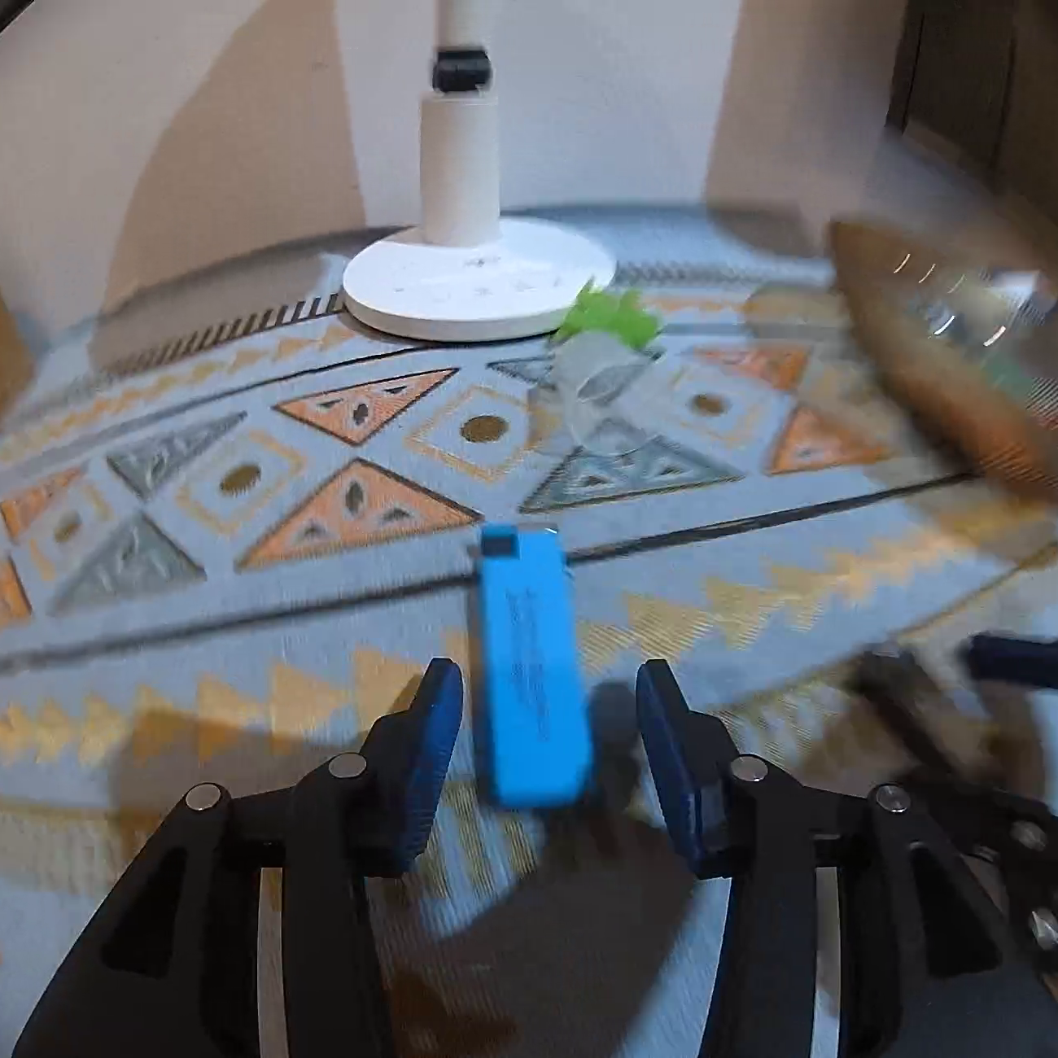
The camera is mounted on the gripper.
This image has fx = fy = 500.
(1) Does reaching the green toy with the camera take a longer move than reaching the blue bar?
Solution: yes
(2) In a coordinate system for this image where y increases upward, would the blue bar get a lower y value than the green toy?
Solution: yes
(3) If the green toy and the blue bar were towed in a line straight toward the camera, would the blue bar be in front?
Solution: yes
